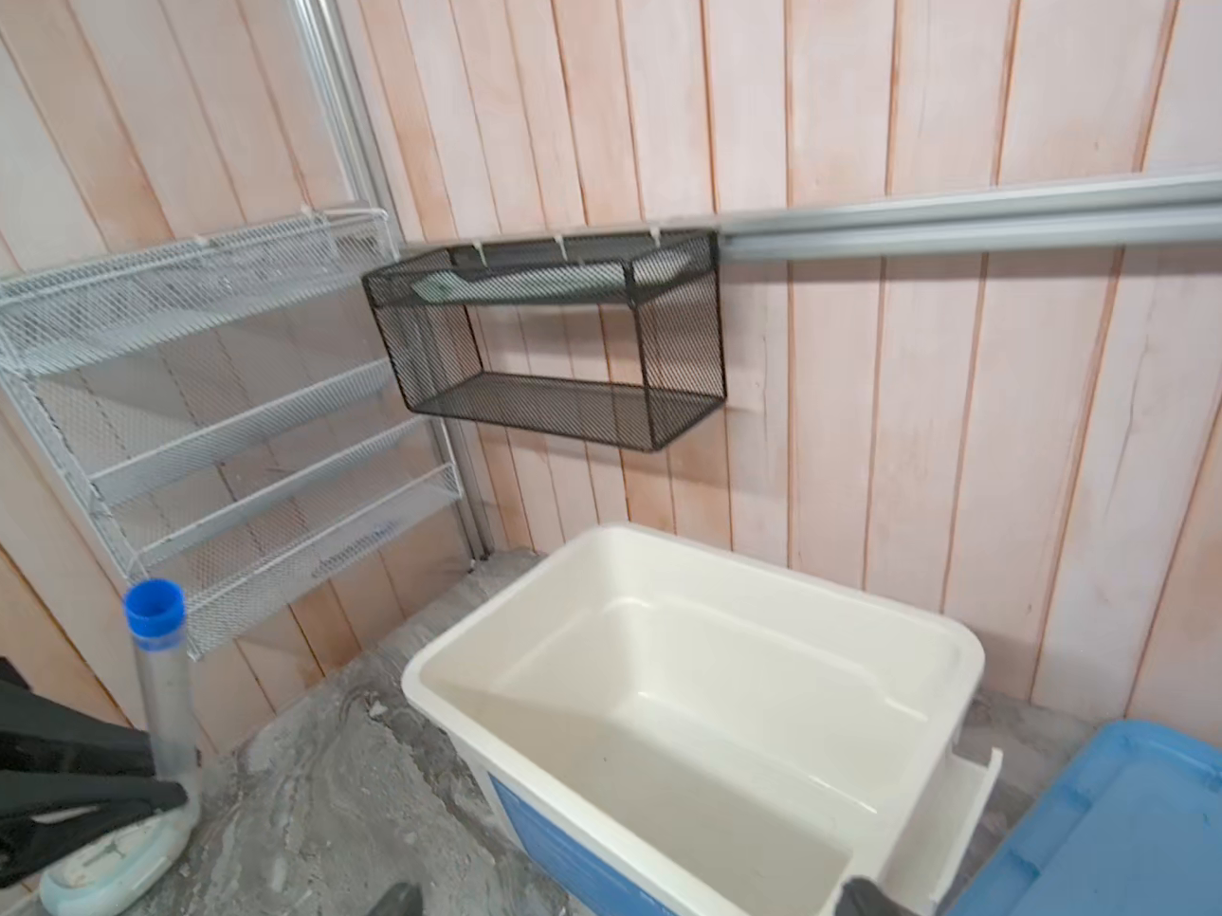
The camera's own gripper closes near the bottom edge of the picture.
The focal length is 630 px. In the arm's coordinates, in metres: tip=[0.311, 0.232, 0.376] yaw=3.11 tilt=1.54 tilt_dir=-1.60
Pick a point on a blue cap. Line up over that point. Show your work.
Blue cap: at (156, 600)
Where the gripper would land: below the image
Error right in the image ~ -0.151 m
Error up in the image ~ 0.115 m
Image right, in the arm's axes = (cos(yaw), sin(yaw)) = (cos(3.11), sin(3.11)) = (-1.000, 0.032)
Image up, in the arm's axes = (-sin(yaw), cos(yaw)) = (-0.032, -1.000)
Move = error right * image right + error up * image up = -0.151 * (-1.000, 0.032) + 0.115 * (-0.032, -1.000) = (0.147, -0.120) m
Goal = tip + move = (0.311, 0.232) + (0.147, -0.120) = (0.458, 0.112) m
Distance to move = sqrt(0.147**2 + (-0.120)**2) = 0.190 m
Already lined up (within 0.02 m)? 0.190 >= 0.02, so no
